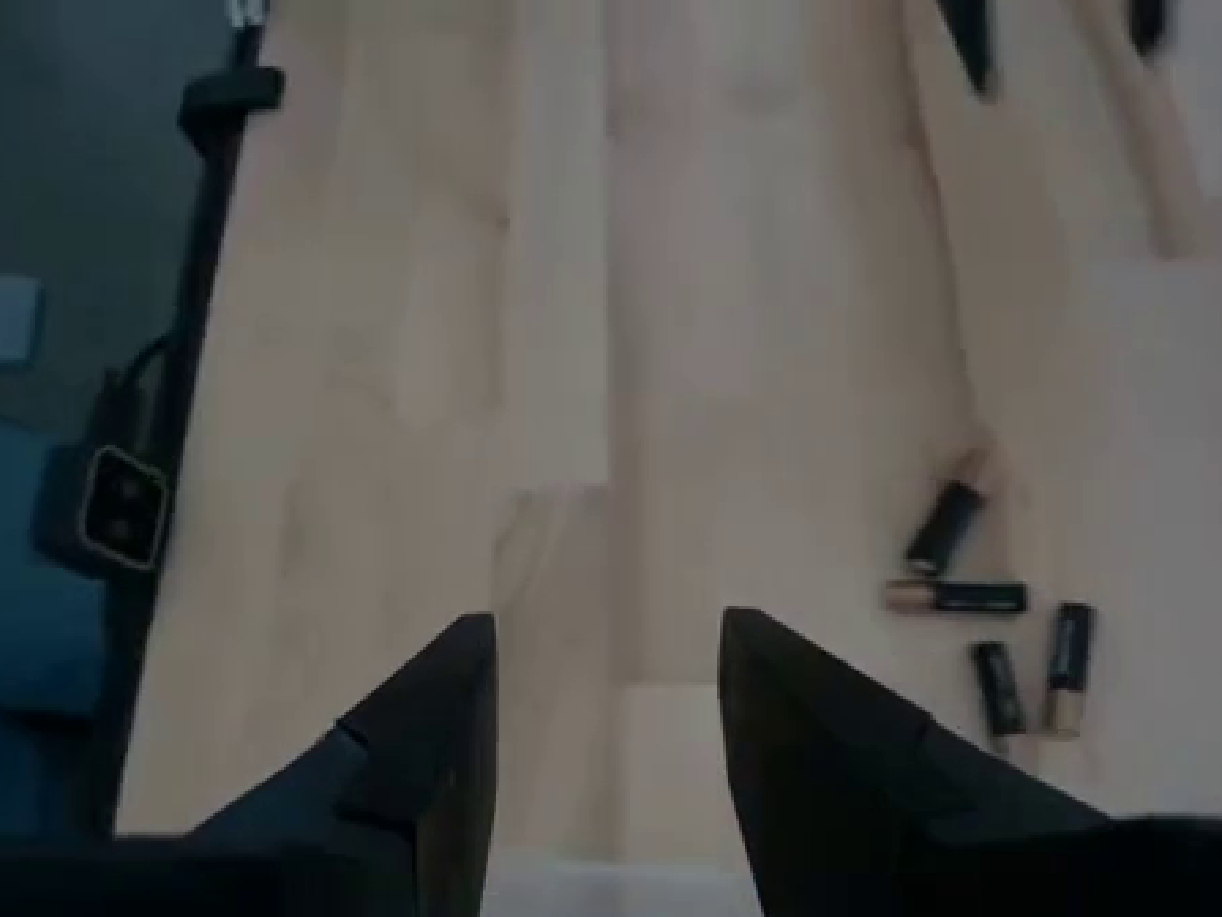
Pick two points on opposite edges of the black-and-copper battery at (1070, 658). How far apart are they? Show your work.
True span ≈ 4.3 cm
Edges: (1061, 735), (1077, 605)
Apparent span = √((1077 − 1061)² + (735 − 605)²) = 131 px
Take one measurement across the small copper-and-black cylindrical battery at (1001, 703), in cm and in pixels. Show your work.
True span ≈ 3.2 cm
Edges: (986, 641), (1011, 739)
Apparent span = √((1011 − 986)² + (739 − 641)²) = 101 px
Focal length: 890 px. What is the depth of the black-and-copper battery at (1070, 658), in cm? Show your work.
Distance from the camera = focal length × true span / apparent span = 890 × 4.3 / 131 = 29.2 cm
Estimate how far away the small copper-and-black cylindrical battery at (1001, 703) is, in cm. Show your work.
Distance from the camera = focal length × true span / apparent span = 890 × 3.2 / 101 = 28.2 cm
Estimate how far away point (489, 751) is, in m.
0.10
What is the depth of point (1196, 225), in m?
0.33
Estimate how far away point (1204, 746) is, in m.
0.27
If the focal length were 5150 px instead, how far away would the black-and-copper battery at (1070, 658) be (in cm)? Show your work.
Distance from the camera = focal length × true span / apparent span = 5150 × 4.3 / 131 = 169.0 cm
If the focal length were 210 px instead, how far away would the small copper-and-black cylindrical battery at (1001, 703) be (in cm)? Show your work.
Distance from the camera = focal length × true span / apparent span = 210 × 3.2 / 101 = 6.7 cm
